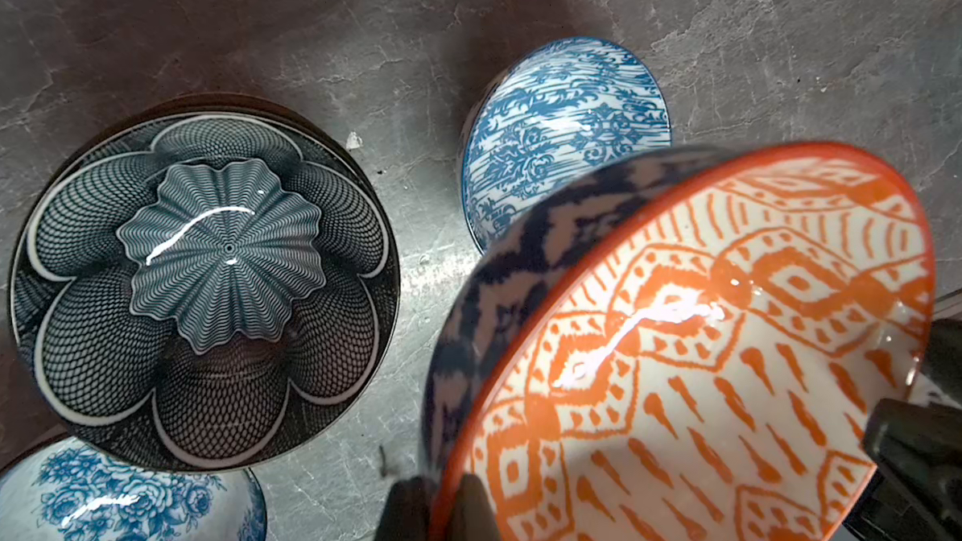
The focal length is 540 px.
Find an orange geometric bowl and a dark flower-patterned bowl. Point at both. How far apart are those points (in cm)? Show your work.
Orange geometric bowl: pixel (686, 325), depth ~ 14.9 cm
Dark flower-patterned bowl: pixel (203, 285), depth ~ 21.1 cm
Offset across the image ~ 15.9 cm
Depth offset = 21.1 - 14.9 = 6.2 cm
Total distance = sqrt(offset across the image**2 + depth offset**2) = sqrt(15.9**2 + 6.2**2) = 17.1 cm
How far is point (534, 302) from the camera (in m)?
0.079
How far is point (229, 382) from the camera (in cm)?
20.5
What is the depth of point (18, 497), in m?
0.237
